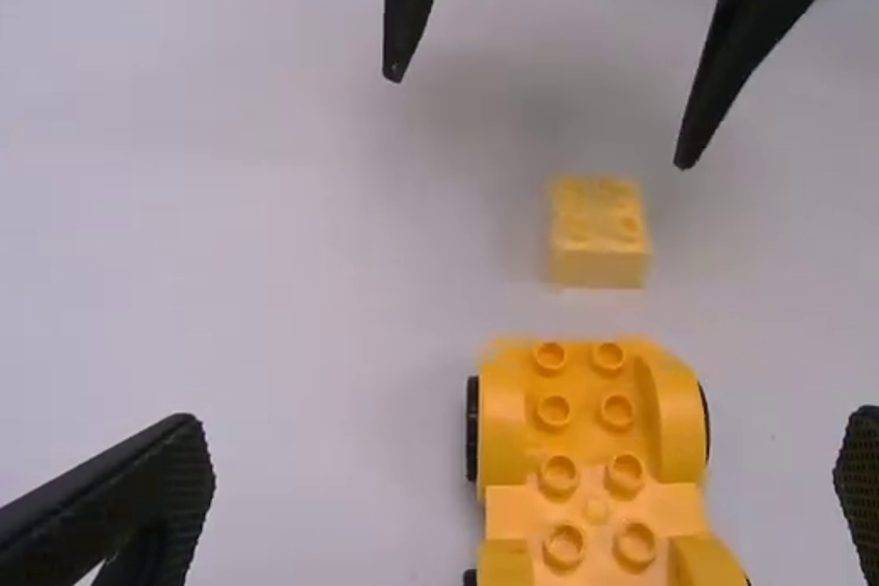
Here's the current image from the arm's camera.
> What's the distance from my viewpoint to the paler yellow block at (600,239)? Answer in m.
The depth is 0.216 metres.
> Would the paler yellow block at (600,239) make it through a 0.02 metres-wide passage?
no
